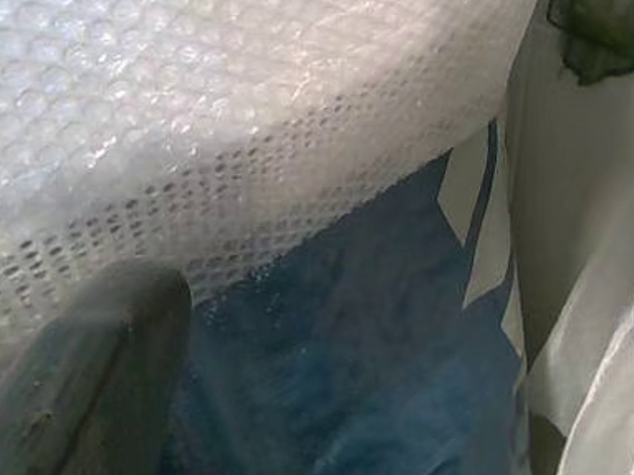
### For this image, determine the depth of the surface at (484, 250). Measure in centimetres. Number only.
43.5

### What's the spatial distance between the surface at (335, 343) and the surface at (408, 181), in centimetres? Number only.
9.6

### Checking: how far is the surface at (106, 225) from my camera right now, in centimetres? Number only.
23.4

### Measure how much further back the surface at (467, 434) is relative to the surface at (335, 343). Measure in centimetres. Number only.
9.8

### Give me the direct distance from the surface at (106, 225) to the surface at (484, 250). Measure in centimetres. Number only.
27.2

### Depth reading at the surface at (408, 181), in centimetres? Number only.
36.2

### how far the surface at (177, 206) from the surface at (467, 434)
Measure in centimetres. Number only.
30.1

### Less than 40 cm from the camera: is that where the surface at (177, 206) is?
Yes

